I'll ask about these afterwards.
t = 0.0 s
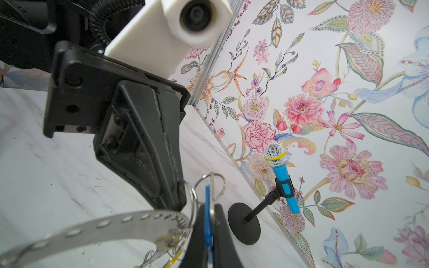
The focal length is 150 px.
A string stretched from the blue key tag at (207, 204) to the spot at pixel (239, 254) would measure 0.44 m.
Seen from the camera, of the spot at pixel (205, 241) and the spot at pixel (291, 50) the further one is the spot at pixel (291, 50).
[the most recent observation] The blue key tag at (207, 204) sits 0.08 m from the camera.
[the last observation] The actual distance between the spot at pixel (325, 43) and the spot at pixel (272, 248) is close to 0.64 m.
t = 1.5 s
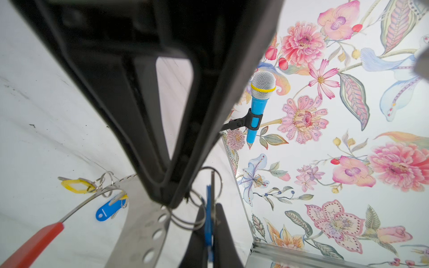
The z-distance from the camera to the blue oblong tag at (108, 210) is 0.26 m.
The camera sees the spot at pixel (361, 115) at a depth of 0.42 m.
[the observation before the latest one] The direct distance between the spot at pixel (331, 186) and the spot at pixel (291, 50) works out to 0.46 m.
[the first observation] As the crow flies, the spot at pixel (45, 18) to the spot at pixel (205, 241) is 0.20 m.
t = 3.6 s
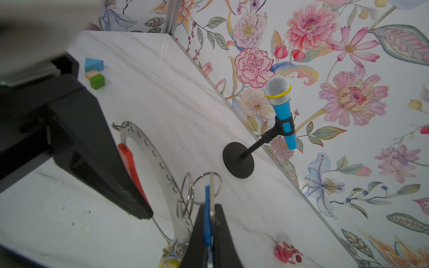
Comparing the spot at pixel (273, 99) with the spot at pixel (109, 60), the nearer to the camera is the spot at pixel (273, 99).
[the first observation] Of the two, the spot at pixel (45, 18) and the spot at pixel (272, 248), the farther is the spot at pixel (272, 248).
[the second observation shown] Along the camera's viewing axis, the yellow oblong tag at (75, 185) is 0.24 m out.
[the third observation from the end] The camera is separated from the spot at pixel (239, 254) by 0.41 m.
